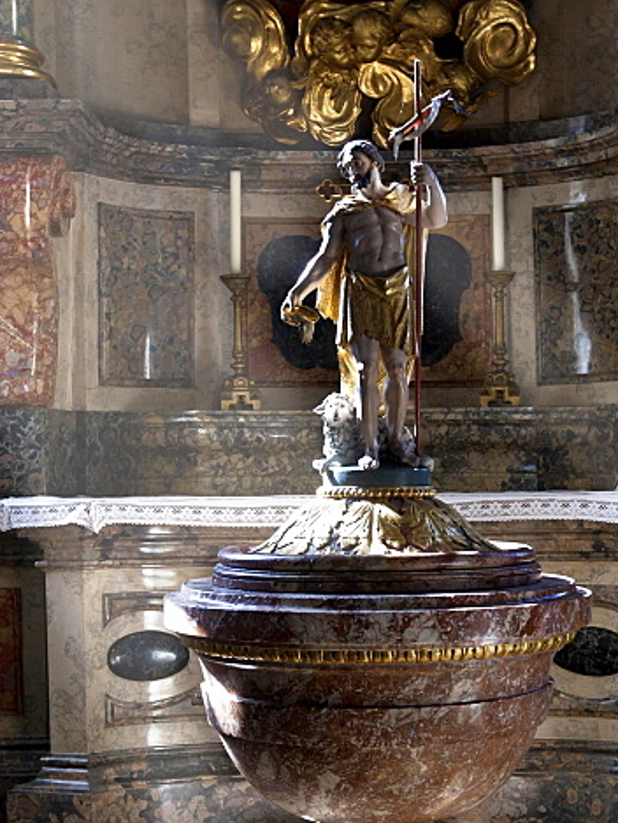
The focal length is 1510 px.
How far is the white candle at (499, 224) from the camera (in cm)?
575.4
